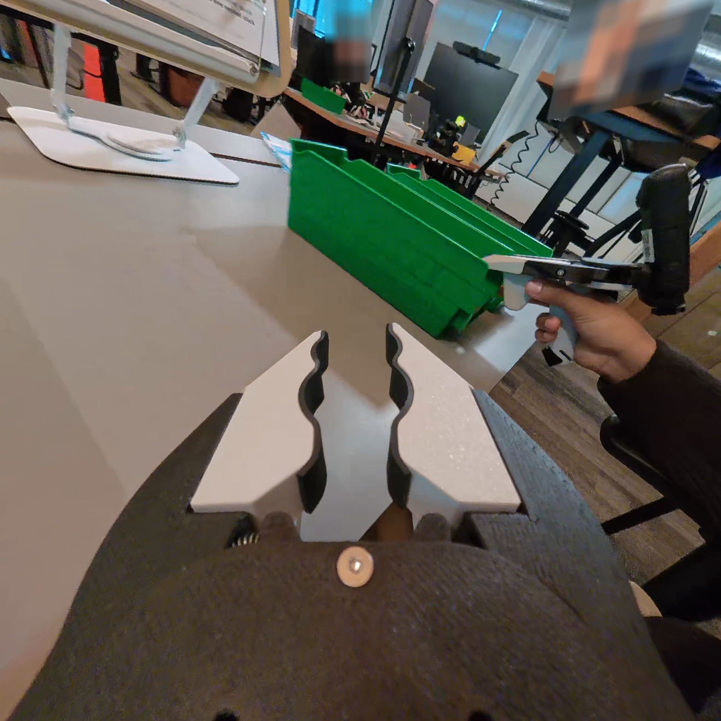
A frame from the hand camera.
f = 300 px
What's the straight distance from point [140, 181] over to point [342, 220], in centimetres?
24.8 centimetres
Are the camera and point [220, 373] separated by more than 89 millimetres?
yes
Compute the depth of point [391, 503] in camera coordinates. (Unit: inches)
7.5 inches
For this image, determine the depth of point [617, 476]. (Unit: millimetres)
1525 millimetres
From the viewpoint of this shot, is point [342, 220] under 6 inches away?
no
